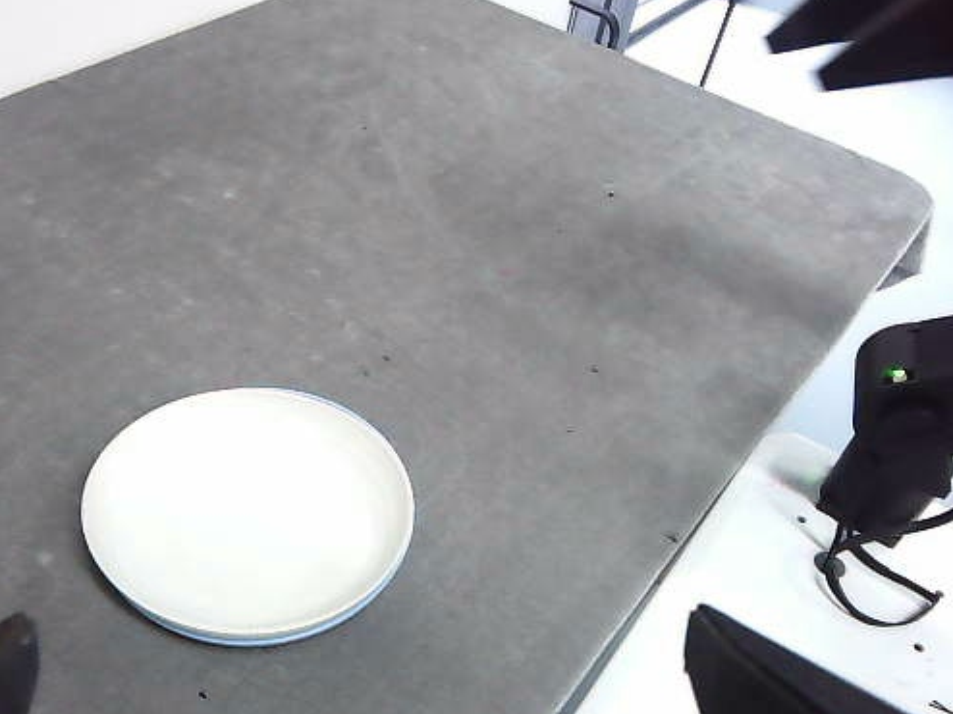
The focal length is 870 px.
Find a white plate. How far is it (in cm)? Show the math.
Pixel: (249, 510)
Edge pixels: (81, 518), (413, 518)
Size in pixels = 413 - 81 = 332 px
Physical size ~ 20.9 cm
Distance from the camera = focal length * physical size / size in pixels = 870 * 20.9 / 332 = 54.8 cm
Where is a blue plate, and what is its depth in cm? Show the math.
Pixel: (240, 635)
Edge pixels: (81, 518), (415, 518)
Size in pixels = 415 - 81 = 334 px
Physical size ~ 21.0 cm
Distance from the camera = focal length * physical size / size in pixels = 870 * 21.0 / 334 = 54.7 cm
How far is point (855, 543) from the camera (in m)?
0.579
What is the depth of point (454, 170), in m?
0.878
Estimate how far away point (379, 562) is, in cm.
54.5
